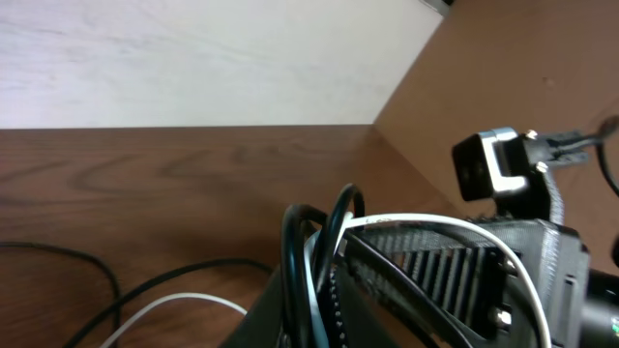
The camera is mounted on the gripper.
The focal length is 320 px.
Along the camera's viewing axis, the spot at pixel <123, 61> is 42.0 cm out.
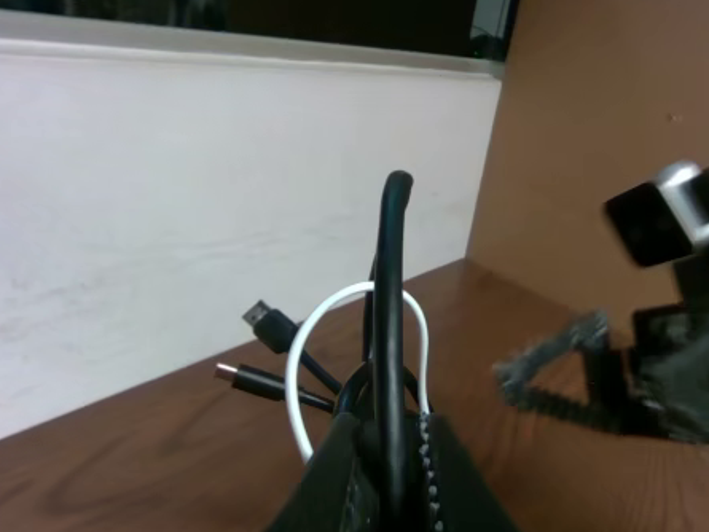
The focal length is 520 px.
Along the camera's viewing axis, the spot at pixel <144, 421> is 56.2 cm out.
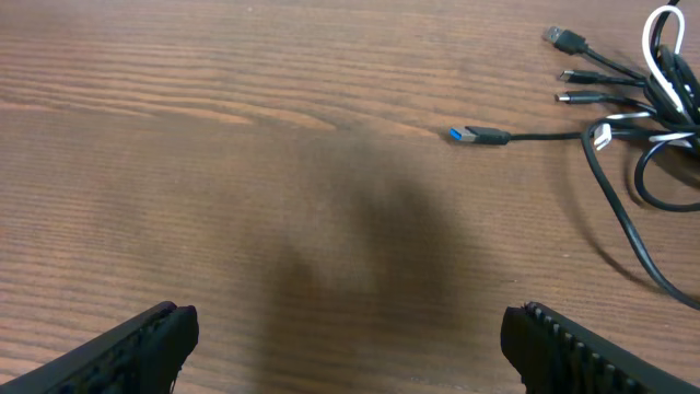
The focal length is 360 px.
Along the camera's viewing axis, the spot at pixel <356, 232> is 21.8 cm out.
